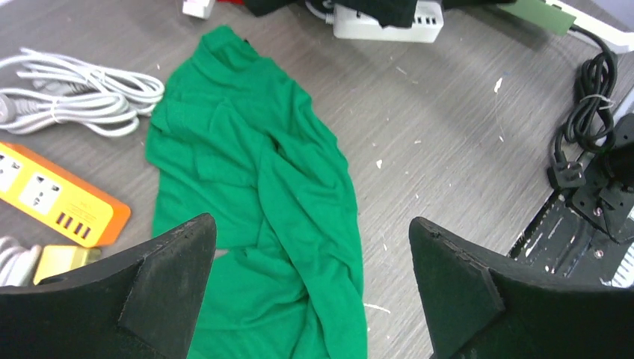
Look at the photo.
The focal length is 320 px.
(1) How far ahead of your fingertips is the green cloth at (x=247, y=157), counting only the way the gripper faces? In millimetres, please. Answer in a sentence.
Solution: For the fingertips to be even with the green cloth at (x=247, y=157), the arm must advance 182mm.
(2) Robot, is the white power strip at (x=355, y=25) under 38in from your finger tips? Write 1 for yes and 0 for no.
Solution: 1
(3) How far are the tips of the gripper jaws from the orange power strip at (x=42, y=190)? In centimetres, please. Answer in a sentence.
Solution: Right now, the orange power strip at (x=42, y=190) is 33.6cm from the gripper tips.
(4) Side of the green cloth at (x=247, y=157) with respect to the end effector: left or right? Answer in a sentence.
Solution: Measured against the claw, the green cloth at (x=247, y=157) lies left.
